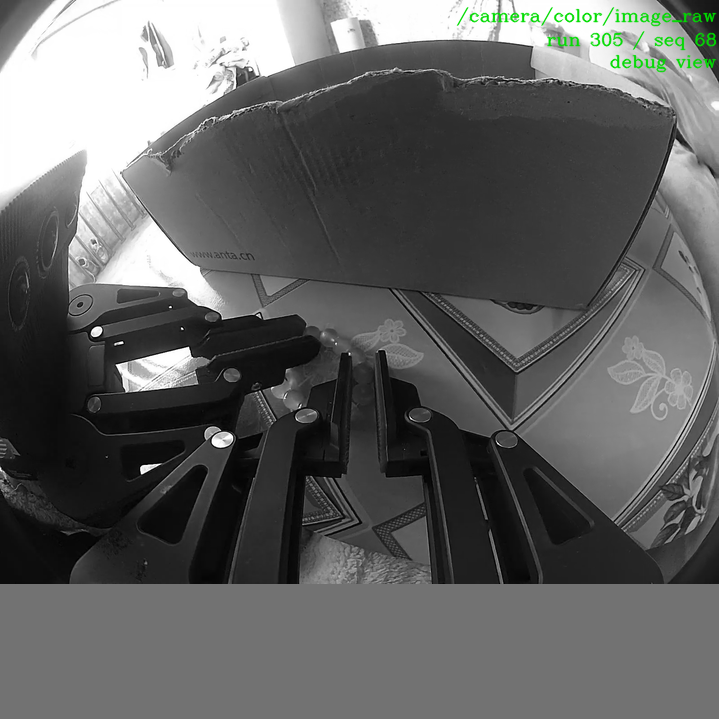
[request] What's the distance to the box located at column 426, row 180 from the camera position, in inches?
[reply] ~3.3 inches
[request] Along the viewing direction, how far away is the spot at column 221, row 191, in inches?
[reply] ~4.5 inches
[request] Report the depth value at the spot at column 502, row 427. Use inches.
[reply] ~3.9 inches
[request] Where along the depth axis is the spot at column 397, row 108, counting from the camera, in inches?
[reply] ~2.6 inches
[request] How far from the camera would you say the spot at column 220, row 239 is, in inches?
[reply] ~6.1 inches
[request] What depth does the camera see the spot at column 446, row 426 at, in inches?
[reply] ~2.7 inches
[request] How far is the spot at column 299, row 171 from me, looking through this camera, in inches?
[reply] ~3.8 inches
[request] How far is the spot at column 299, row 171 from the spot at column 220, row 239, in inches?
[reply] ~3.5 inches
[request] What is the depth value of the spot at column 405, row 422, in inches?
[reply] ~2.8 inches
